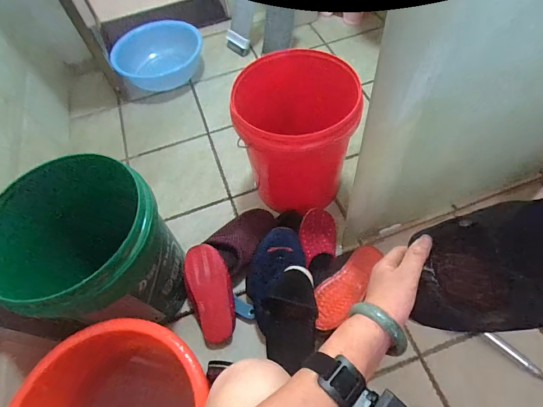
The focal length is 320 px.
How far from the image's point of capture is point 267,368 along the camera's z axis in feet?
1.138

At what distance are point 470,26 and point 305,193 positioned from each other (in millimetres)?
566

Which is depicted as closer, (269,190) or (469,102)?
(469,102)

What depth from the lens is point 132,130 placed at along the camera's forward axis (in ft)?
4.050

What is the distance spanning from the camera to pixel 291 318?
74.7cm

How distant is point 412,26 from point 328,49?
104.8 cm

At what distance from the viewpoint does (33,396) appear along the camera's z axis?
52.9 cm

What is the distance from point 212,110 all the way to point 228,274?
0.687 meters

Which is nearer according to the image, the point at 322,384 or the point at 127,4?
the point at 322,384

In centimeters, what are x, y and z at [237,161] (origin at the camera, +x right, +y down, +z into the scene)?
(-11.7, -14.4, 110.3)

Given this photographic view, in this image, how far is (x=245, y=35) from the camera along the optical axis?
54.39 inches

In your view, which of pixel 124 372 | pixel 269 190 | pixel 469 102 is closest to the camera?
pixel 469 102

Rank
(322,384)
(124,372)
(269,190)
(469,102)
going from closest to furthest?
(322,384), (469,102), (124,372), (269,190)

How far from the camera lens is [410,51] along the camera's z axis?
1.396 ft

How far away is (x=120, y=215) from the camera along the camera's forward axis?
88.3cm

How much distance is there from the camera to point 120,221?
89.0 centimetres

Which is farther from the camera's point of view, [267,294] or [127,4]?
[127,4]

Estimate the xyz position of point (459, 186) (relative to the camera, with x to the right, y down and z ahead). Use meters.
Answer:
(0.494, -0.045, 0.855)

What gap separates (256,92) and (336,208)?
414mm

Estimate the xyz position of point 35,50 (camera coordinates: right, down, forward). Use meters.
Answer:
(-0.874, -0.567, 1.202)

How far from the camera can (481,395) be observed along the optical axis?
0.723 meters

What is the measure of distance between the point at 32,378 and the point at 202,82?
43.76 inches

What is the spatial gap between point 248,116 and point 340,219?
41.2 cm
